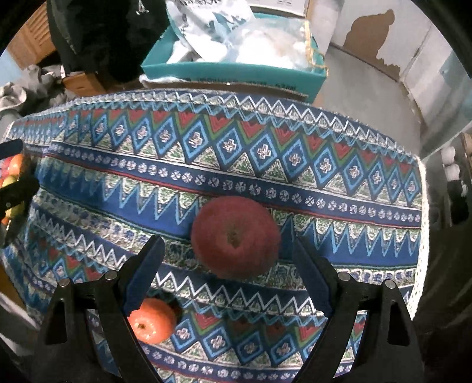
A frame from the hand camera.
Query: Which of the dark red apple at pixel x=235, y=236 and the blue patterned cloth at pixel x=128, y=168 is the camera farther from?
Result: The blue patterned cloth
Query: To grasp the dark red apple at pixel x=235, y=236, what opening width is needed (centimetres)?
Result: 6.5 cm
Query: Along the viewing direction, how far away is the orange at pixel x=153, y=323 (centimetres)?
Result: 11.2 cm
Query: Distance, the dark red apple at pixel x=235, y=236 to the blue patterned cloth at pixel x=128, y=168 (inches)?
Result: 5.9 in
